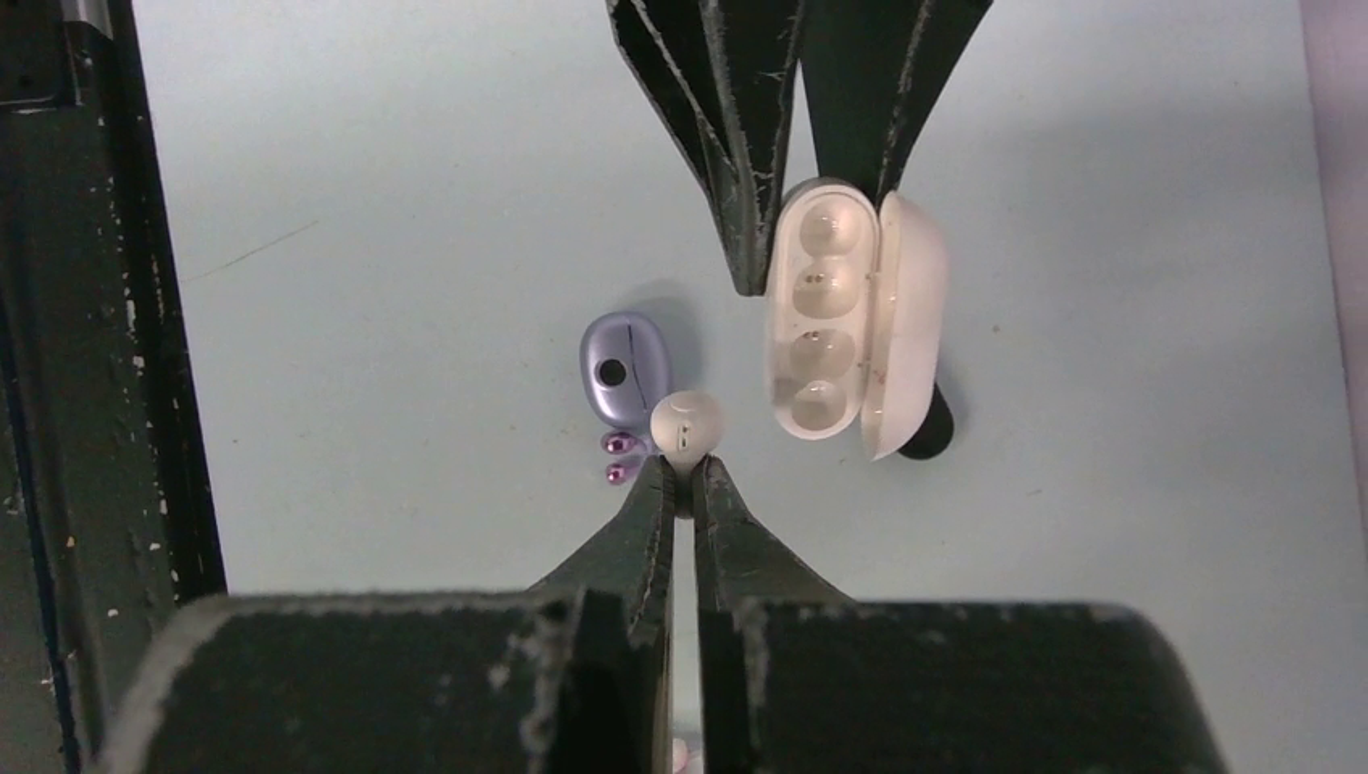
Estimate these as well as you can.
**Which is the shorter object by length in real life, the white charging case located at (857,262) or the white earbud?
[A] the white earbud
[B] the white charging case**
A

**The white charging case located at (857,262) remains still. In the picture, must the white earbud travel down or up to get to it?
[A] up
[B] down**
A

